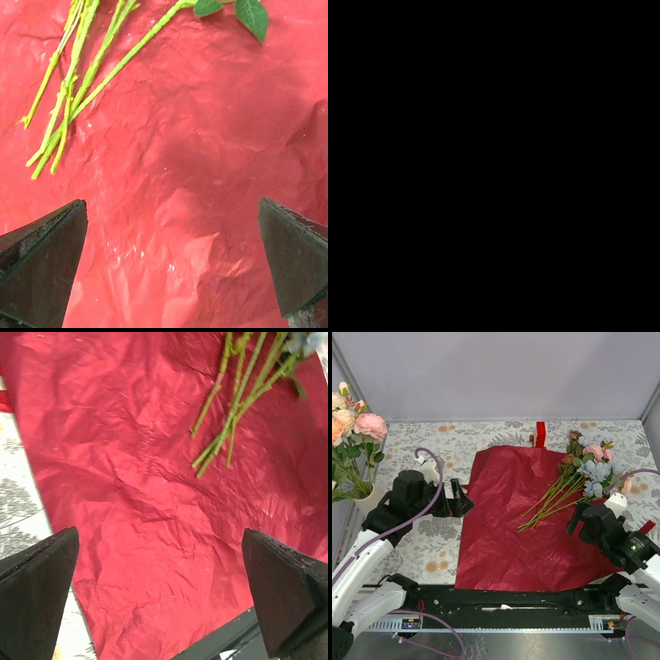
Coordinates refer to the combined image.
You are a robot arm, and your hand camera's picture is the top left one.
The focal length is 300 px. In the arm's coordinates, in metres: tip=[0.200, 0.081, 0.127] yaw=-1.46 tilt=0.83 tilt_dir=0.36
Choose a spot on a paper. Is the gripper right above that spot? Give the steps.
Paper: pixel (190, 152)
Spot straight below the gripper: (209, 180)
Error right in the image ≈ -0.017 m
Error up in the image ≈ 0.024 m
Image right, in the arm's axes = (cos(yaw), sin(yaw)) = (cos(-1.46), sin(-1.46)) = (0.111, -0.994)
Image up, in the arm's axes = (-sin(yaw), cos(yaw)) = (0.994, 0.111)
Move = error right · image right + error up · image up = -0.017 · (0.111, -0.994) + 0.024 · (0.994, 0.111) = (0.022, 0.020) m
New position = tip + move = (0.200, 0.081) + (0.022, 0.020) = (0.222, 0.101) m
Distance to move = √(0.022² + 0.020²) = 0.030 m
Lined up (within 0.02 m)? 0.030 ≥ 0.02, so no
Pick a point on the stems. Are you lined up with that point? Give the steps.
Stems: pixel (67, 90)
Spot straight below the gripper: (209, 180)
Error right in the image ≈ -0.130 m
Error up in the image ≈ 0.082 m
Image right, in the arm's axes = (cos(yaw), sin(yaw)) = (cos(-1.46), sin(-1.46)) = (0.111, -0.994)
Image up, in the arm's axes = (-sin(yaw), cos(yaw)) = (0.994, 0.111)
Move = error right · image right + error up · image up = -0.130 · (0.111, -0.994) + 0.082 · (0.994, 0.111) = (0.067, 0.138) m
New position = tip + move = (0.200, 0.081) + (0.067, 0.138) = (0.267, 0.219) m
Distance to move = √(0.067² + 0.138²) = 0.153 m
Lined up (within 0.02 m)? 0.153 ≥ 0.02, so no
